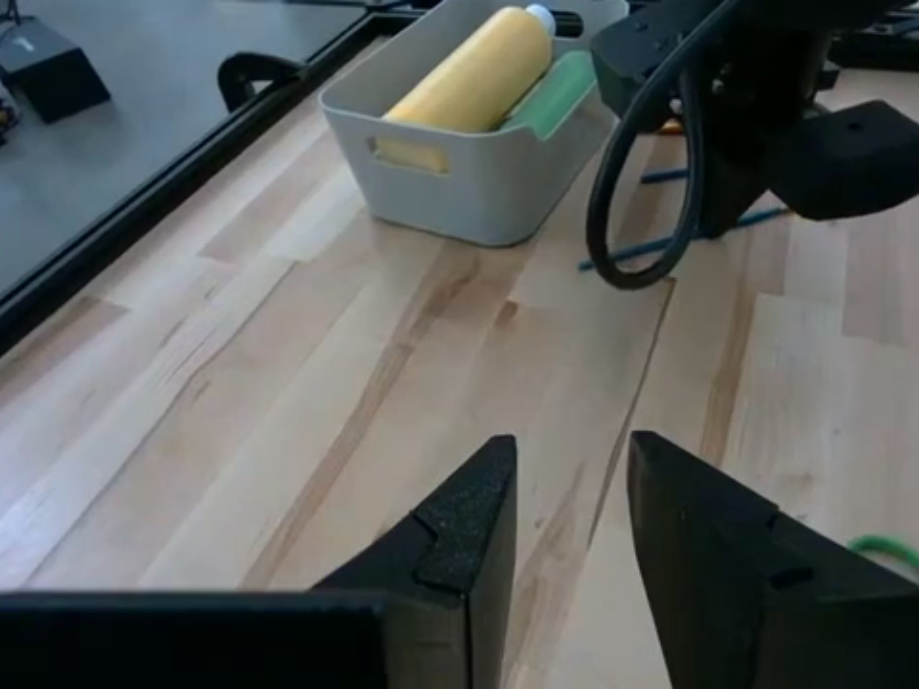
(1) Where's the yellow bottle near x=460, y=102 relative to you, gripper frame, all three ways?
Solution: left: 44 mm / up: 68 mm / forward: 298 mm
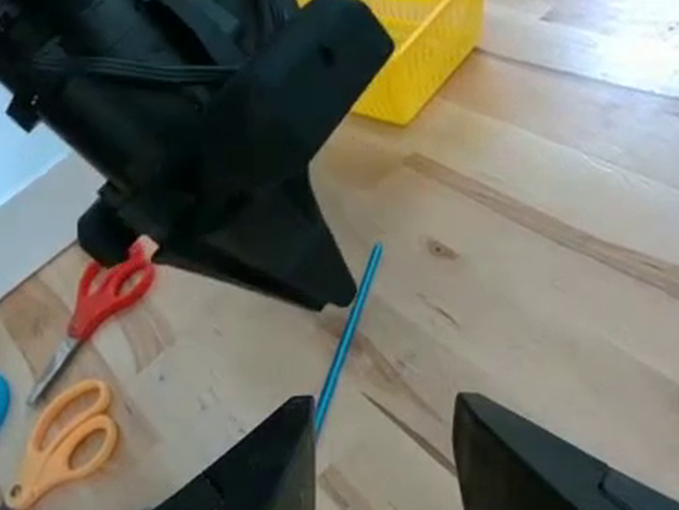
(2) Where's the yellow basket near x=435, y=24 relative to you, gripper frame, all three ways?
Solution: right: 44 mm / up: 96 mm / forward: 285 mm
